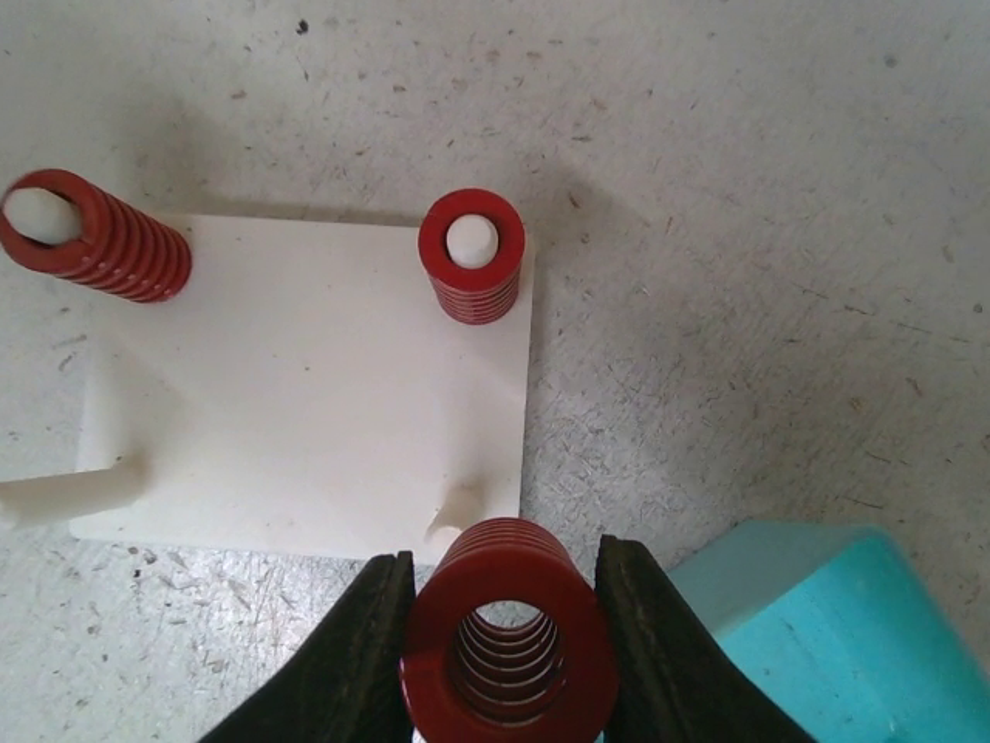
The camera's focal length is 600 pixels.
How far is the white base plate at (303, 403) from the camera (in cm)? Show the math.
Actual size ≈ 15.6 cm
Edge pixels: (92, 371), (524, 403)
Size in the image = √((524 − 92)² + (403 − 371)²) = 433 px
Distance from the camera = focal length × actual size ÷ size in the image = 600 × 15.6 ÷ 433 = 21.6 cm
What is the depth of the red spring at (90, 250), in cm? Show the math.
Actual size ≈ 2.7 cm
Edge pixels: (80, 284), (108, 196)
Size in the image = √((108 − 80)² + (284 − 196)²) = 92 px
Distance from the camera = focal length × actual size ÷ size in the image = 600 × 2.7 ÷ 92 = 17.6 cm
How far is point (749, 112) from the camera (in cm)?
23.5
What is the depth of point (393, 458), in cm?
21.0
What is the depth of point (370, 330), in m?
0.218
